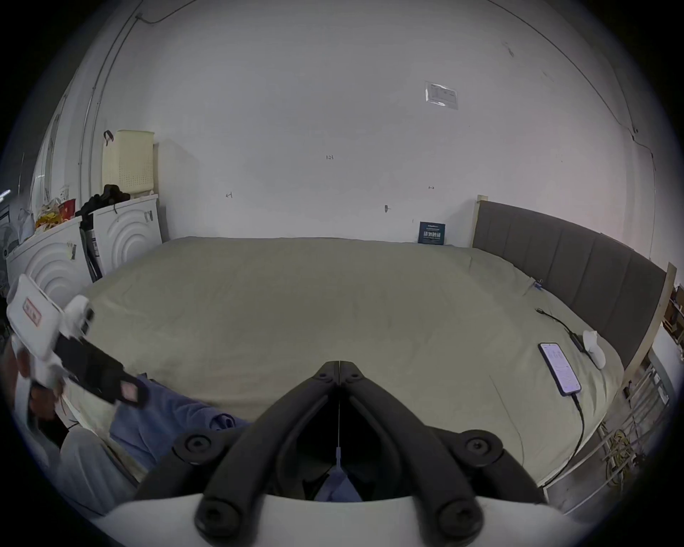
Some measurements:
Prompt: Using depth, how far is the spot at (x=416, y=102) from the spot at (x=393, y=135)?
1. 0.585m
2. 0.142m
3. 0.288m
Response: 3

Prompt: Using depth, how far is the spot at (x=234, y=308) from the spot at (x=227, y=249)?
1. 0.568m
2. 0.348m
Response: 1

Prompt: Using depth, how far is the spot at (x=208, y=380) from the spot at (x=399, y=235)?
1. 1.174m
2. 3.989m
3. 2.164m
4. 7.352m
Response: 1

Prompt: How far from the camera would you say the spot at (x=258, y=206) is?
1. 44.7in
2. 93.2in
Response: 1

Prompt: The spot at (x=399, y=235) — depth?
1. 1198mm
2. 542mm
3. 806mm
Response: 1

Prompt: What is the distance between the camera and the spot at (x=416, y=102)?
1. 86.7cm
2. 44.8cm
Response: 1

